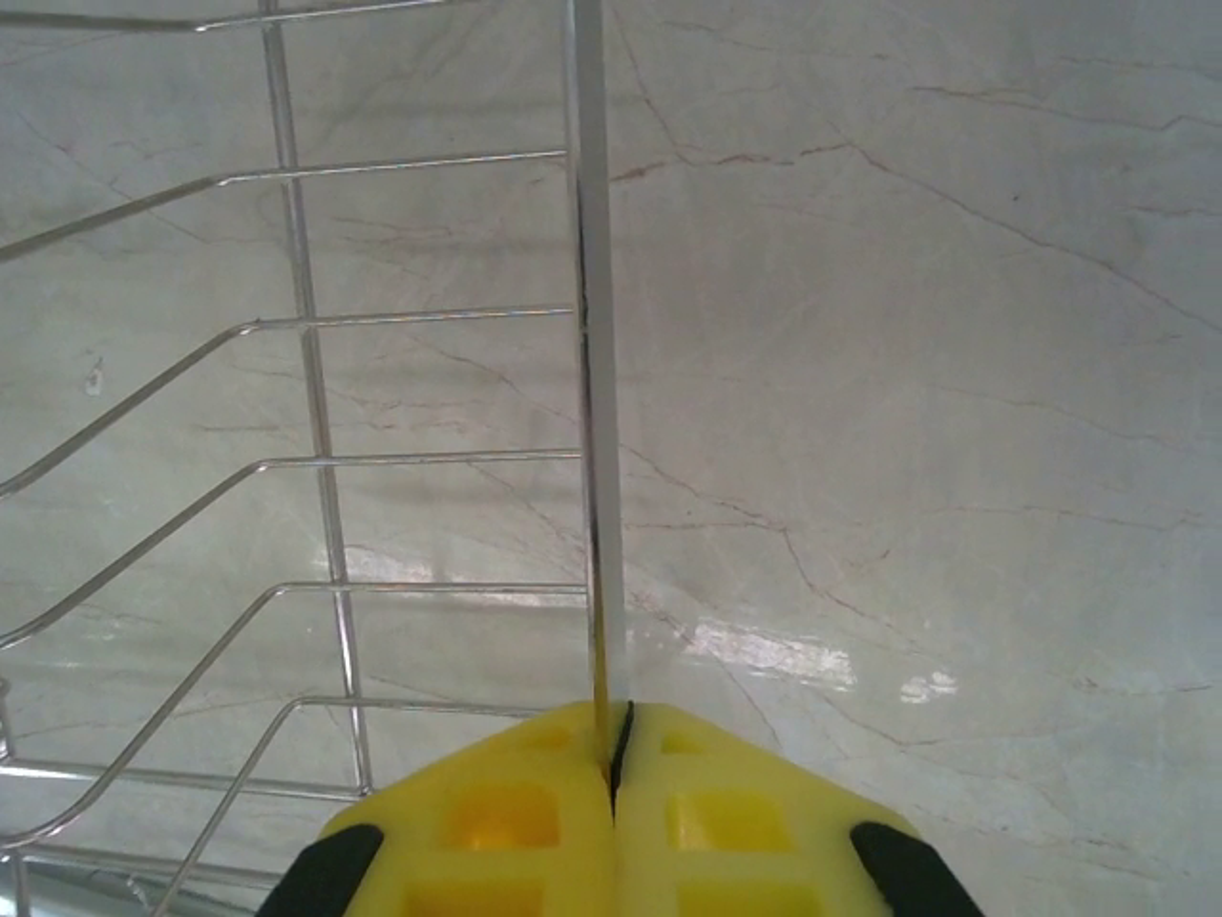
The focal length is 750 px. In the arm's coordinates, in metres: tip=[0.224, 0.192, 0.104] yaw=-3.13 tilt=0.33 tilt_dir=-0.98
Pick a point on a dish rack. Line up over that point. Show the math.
Dish rack: pixel (155, 879)
Spot straight below the gripper: (682, 534)
Error right in the picture ≈ -0.173 m
Error up in the picture ≈ -0.127 m
Picture right, in the arm's axes = (cos(yaw), sin(yaw)) = (cos(-3.13), sin(-3.13)) = (-1.000, -0.012)
Picture up, in the arm's axes = (-sin(yaw), cos(yaw)) = (0.012, -1.000)
Move = error right × picture right + error up × picture up = -0.173 × (-1.000, -0.012) + (-0.127) × (0.012, -1.000) = (0.171, 0.129) m
Goal = tip + move = (0.224, 0.192) + (0.171, 0.129) = (0.395, 0.321) m
Distance to move = √(0.171² + 0.129²) = 0.214 m
Lined up already (within 0.02 m)? 0.214 ≥ 0.02, so no
